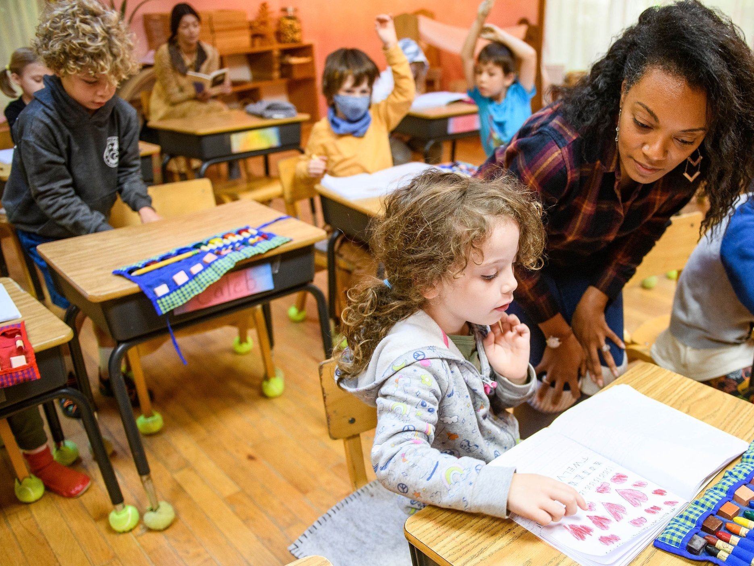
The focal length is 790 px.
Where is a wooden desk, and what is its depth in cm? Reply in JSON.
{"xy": [141, 315], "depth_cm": 149.6}
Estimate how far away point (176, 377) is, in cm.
215.9
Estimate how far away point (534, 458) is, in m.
0.968
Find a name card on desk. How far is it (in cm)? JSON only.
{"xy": [231, 288], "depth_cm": 160.8}
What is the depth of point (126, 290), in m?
1.435
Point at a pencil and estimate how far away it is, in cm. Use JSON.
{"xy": [164, 263], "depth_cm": 152.1}
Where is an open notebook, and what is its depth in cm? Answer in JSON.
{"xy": [621, 472], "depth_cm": 96.2}
